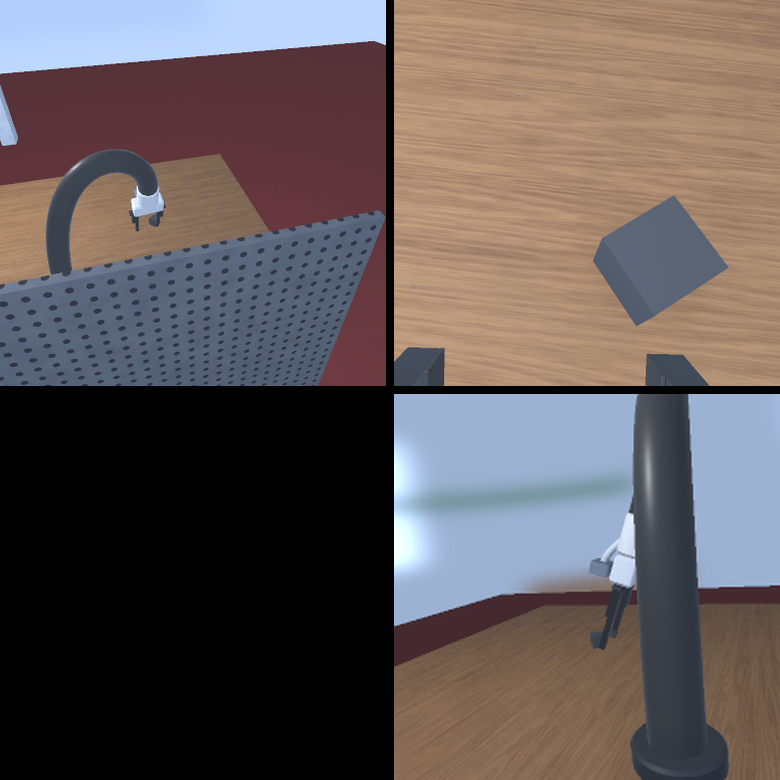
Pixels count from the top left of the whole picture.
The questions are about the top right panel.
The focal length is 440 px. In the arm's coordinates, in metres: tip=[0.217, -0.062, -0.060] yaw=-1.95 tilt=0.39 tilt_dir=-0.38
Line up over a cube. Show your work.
Cube: pixel (656, 259)
Spot straight below the gripper: (545, 370)
Error right in the image ≈ 0.031 m
Error up in the image ≈ 0.031 m
Image right, in the arm's axes = (cos(yaw), sin(yaw)) = (cos(-1.95), sin(-1.95)) = (-0.370, -0.929)
Image up, in the arm's axes = (-sin(yaw), cos(yaw)) = (0.929, -0.370)
Move = error right × image right + error up × image up = 0.031 × (-0.370, -0.929) + 0.031 × (0.929, -0.370) = (0.017, -0.040) m
Target = tip + move = (0.217, -0.062) + (0.017, -0.040) = (0.234, -0.102) m
Length of the move = √(0.017² + (-0.040)²) = 0.043 m
Lined up to begin with (within 0.02 m)? 0.043 ≥ 0.02, so no
